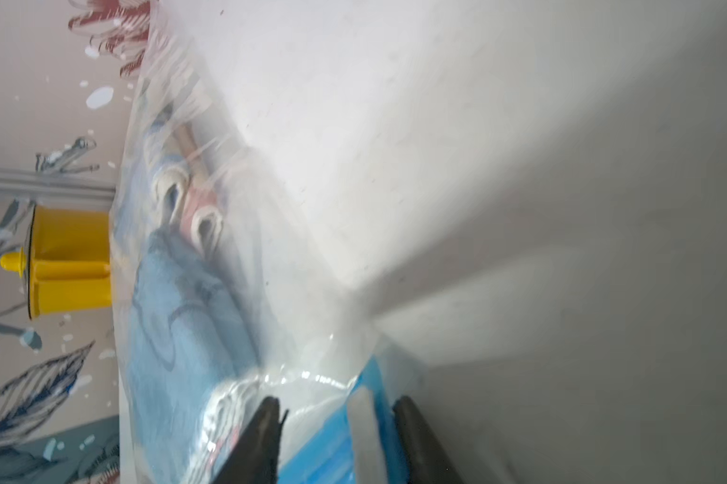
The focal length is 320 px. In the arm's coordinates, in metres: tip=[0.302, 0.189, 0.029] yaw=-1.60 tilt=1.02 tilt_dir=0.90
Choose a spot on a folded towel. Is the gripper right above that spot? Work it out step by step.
Folded towel: pixel (178, 318)
Spot straight below the gripper: (346, 409)
Gap right in the picture ≈ -0.114 m
Gap up in the picture ≈ 0.012 m
Picture right, in the arm's axes = (cos(yaw), sin(yaw)) = (cos(-1.60), sin(-1.60)) = (-0.029, -1.000)
Picture up, in the arm's axes = (-sin(yaw), cos(yaw)) = (1.000, -0.029)
Move = gap right * picture right + gap up * picture up = -0.114 * (-0.029, -1.000) + 0.012 * (1.000, -0.029) = (0.015, 0.114) m
New position = tip + move = (0.302, 0.189) + (0.015, 0.114) = (0.317, 0.303) m
Distance to move = sqrt(0.015^2 + 0.114^2) = 0.115 m
Lined up (within 0.02 m)? 0.115 >= 0.02, so no
